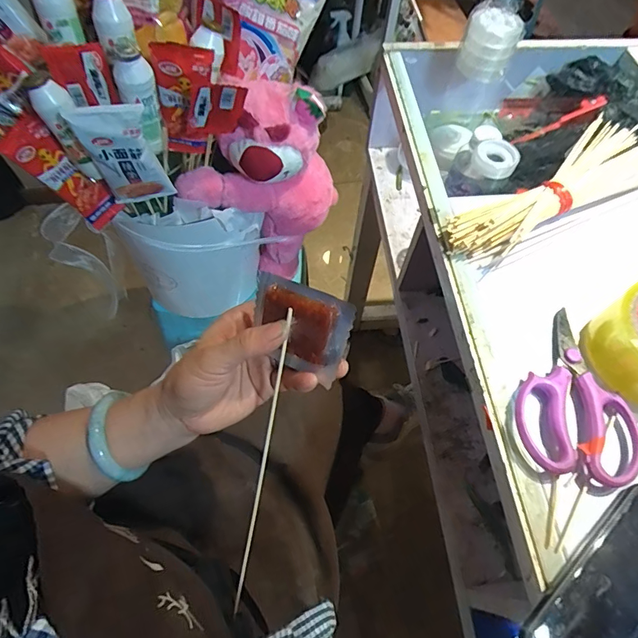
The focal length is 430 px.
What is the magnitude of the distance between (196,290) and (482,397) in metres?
0.477

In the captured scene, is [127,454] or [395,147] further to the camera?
[395,147]

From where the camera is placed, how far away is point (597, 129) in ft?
1.776

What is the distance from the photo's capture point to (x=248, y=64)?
0.540 metres

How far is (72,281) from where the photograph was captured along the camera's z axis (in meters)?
1.288

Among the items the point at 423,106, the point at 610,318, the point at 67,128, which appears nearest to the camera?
the point at 610,318

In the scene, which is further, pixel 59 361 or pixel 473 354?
pixel 59 361

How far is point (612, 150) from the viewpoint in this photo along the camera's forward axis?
1.681 feet

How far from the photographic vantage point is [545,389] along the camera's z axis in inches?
14.34

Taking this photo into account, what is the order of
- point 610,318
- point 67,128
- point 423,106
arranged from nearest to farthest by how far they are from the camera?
1. point 610,318
2. point 67,128
3. point 423,106

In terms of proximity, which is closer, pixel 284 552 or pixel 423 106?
pixel 284 552

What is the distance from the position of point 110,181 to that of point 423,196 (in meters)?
0.368

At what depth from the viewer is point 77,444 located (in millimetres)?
331

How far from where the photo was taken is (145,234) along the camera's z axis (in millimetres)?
578

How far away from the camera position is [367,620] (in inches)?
36.35

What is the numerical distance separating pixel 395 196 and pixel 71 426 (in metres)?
0.562

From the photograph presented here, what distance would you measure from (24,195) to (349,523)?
1.421 metres

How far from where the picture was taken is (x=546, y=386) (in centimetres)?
36.3

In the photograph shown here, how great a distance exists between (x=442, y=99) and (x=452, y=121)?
0.051m

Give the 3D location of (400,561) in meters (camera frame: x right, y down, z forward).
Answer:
(0.179, 0.530, 0.944)

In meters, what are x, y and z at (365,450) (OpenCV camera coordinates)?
(0.096, 0.268, 0.879)

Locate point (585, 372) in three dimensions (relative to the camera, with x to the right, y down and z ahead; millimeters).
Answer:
(231, 46, 374)

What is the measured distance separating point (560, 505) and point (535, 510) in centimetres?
1.9
